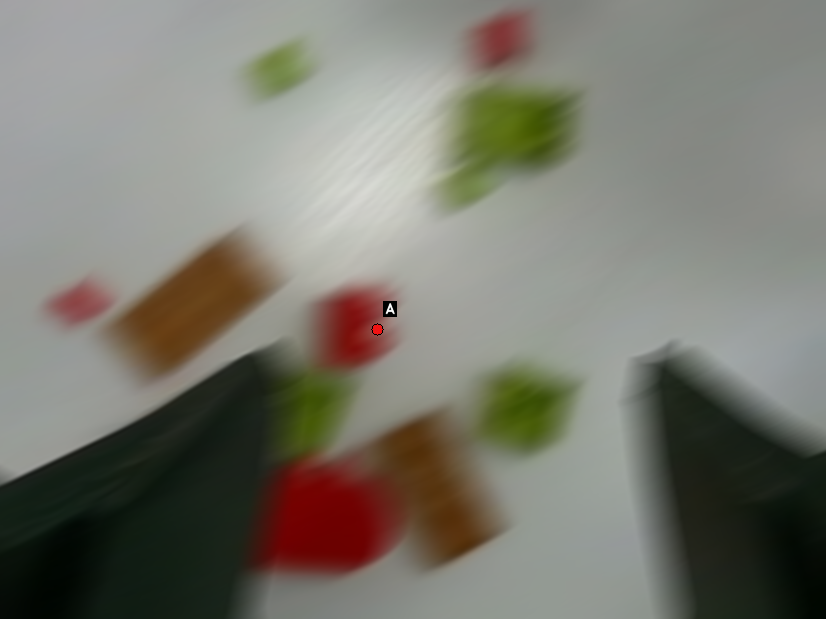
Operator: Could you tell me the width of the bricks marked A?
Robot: 2.3 centimeters
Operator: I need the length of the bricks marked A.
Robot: 3.3 centimeters
